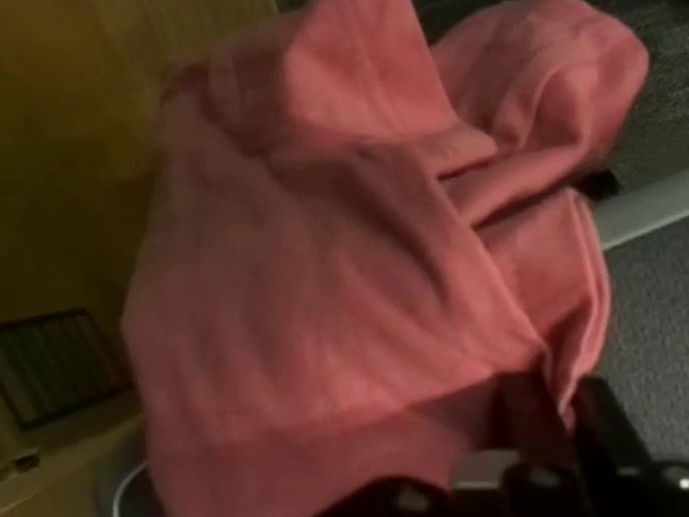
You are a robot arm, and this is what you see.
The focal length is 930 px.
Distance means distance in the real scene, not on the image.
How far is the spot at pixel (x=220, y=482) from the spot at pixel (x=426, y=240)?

About 0.062 m.

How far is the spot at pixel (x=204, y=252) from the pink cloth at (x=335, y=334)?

About 0.033 m.

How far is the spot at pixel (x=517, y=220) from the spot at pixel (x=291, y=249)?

About 0.042 m.

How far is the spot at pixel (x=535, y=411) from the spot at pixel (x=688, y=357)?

About 0.042 m.

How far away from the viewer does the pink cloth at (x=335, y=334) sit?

I'd estimate 0.167 m.

